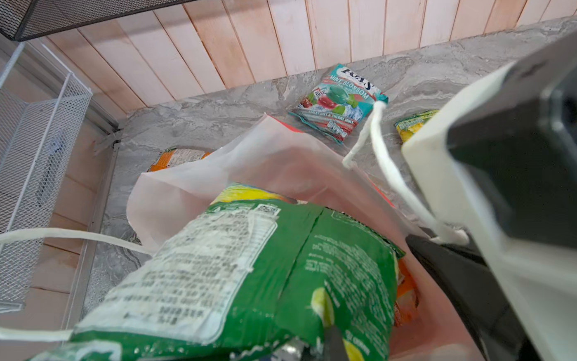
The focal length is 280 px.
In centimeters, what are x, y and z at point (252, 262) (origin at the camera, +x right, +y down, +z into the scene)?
(-1.2, 2.7, 10.0)

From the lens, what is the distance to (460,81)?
506mm

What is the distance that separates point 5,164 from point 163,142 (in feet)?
0.733

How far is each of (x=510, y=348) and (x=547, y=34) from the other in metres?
0.702

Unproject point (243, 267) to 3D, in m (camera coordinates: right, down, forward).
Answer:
(-0.015, 0.028, 0.098)

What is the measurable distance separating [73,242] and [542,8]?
1.024 meters

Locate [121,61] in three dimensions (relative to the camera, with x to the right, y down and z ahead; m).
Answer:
(-0.317, -0.215, 0.584)

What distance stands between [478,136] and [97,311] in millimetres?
109

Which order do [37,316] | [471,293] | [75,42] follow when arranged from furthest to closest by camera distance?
[75,42]
[37,316]
[471,293]

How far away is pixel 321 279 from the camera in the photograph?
3.88 inches

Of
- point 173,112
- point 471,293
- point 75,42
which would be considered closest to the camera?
point 471,293

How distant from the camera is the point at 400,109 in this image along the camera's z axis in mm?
511

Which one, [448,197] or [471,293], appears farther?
[471,293]

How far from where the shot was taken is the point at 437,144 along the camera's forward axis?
0.059m

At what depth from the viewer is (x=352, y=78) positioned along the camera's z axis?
526 millimetres

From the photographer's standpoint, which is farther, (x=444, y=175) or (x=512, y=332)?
(x=512, y=332)

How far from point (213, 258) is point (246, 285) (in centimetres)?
1.8

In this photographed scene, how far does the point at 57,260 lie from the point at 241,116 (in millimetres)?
413

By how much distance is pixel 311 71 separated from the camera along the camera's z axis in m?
0.609

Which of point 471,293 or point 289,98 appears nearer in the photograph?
point 471,293

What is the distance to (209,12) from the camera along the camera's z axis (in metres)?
0.511

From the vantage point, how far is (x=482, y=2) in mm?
495

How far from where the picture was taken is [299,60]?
59.0 centimetres
